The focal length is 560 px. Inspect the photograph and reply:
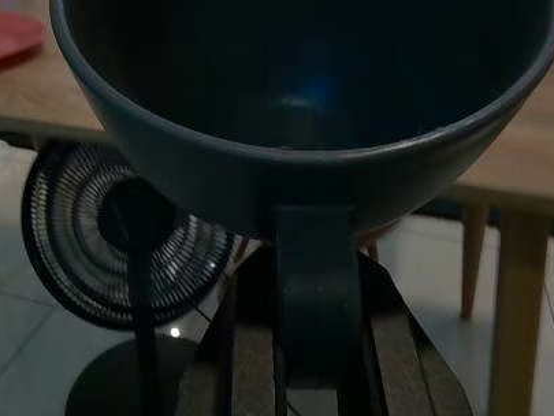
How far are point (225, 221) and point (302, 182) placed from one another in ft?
0.076

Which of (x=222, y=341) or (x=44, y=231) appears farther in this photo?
(x=44, y=231)

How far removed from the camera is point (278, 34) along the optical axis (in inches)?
6.01

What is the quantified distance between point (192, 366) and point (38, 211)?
763 millimetres

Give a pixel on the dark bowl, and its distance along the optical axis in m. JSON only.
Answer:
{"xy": [308, 32], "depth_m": 0.152}

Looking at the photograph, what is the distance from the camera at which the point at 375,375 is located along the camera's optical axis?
7.3 centimetres

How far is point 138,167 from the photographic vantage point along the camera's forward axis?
9.7 cm

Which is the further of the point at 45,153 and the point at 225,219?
the point at 45,153

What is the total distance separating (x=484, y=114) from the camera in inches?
3.14

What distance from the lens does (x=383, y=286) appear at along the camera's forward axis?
0.280 ft

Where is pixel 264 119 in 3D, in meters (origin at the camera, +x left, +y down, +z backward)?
(0.004, -0.025, -0.159)

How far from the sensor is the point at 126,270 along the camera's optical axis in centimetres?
80.0

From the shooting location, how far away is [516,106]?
84 mm

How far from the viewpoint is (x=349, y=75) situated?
6.02 inches

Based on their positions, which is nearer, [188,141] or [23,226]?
[188,141]

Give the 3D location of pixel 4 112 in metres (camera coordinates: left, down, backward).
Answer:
(0.256, -0.089, -0.501)
